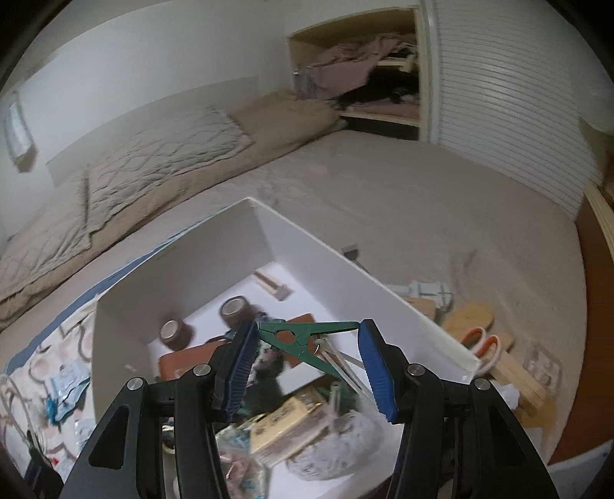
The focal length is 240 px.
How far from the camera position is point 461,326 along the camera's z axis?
0.819ft

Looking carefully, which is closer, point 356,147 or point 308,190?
point 308,190

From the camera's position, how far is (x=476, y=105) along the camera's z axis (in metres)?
0.513

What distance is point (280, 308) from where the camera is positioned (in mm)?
305

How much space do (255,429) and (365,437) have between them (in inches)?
3.70

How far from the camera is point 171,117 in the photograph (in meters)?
0.733

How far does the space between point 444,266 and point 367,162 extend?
480mm

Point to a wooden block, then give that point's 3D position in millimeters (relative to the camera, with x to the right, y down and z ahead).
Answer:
[274, 286], at (-46, 29, 314)

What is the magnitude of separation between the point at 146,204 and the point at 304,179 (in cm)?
52.3

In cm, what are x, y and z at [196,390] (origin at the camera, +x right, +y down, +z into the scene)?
(-3.7, 4.1, 6.4)

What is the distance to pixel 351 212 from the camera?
1.622ft

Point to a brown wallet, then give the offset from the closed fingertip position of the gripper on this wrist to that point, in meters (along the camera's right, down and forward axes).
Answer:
(184, 361), offset (-0.153, 0.081, 0.115)

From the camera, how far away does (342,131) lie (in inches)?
39.42

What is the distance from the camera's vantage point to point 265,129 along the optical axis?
0.851 m

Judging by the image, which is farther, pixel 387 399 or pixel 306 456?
pixel 306 456

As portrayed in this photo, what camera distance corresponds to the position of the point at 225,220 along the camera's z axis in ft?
0.956

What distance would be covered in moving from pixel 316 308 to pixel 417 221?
0.960 ft

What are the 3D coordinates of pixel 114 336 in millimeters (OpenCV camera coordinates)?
(-251, 93, 218)
